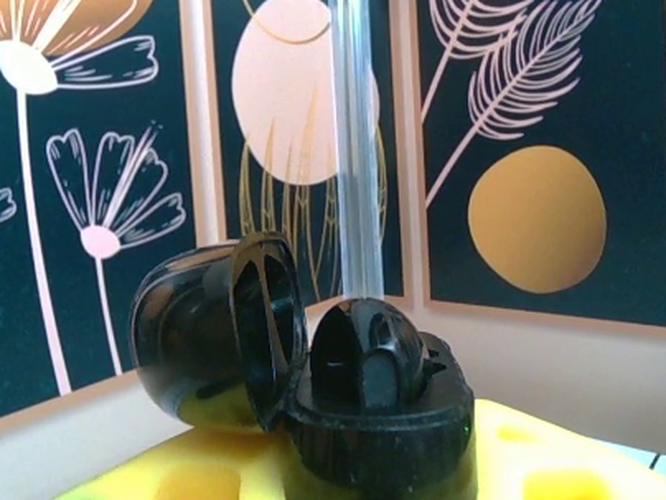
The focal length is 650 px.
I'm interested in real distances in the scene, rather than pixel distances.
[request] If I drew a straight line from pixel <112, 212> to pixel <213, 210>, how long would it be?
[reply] 5.0 inches
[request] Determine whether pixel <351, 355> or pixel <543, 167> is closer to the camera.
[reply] pixel <351, 355>
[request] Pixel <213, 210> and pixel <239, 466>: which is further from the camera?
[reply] pixel <213, 210>
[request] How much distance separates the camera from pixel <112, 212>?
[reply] 25.6 inches
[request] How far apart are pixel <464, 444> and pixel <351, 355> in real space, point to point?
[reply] 0.6 inches
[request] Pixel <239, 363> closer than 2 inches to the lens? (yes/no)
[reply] no
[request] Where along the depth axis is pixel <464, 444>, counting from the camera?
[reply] 2.7 inches
